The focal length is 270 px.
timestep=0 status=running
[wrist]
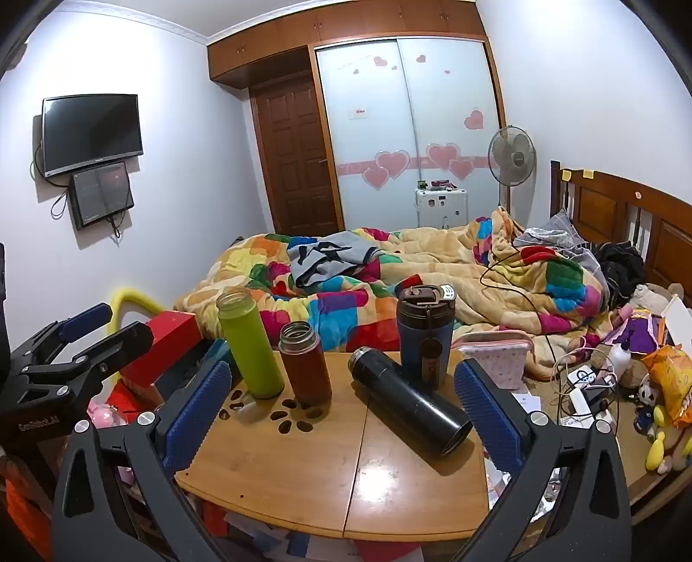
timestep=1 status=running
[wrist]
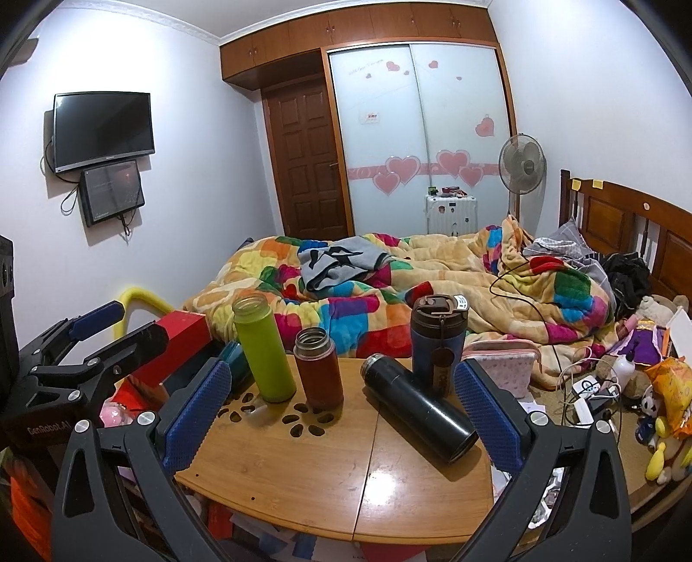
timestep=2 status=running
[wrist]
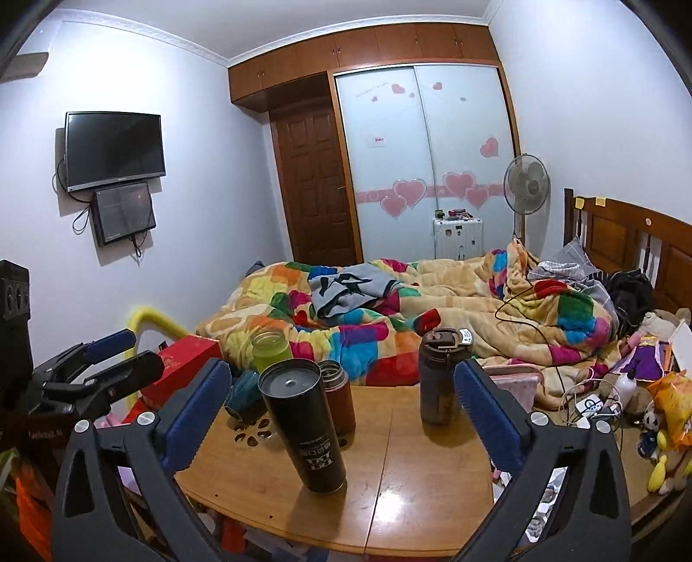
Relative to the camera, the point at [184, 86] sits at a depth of 5 feet.
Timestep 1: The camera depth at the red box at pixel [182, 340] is 2 feet.
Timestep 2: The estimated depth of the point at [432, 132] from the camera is 6 feet.
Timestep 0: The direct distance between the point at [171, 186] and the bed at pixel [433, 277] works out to 6 feet.
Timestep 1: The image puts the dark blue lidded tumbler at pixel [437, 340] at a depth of 1 foot.
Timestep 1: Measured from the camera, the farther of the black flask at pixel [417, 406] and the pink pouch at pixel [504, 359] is the pink pouch.
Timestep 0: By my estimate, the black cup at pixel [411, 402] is 1 foot from the camera.
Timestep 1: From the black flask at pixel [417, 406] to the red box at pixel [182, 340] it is 2 feet.
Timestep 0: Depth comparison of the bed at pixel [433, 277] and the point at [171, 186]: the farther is the point at [171, 186].
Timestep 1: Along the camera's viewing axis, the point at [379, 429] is 1 foot out.
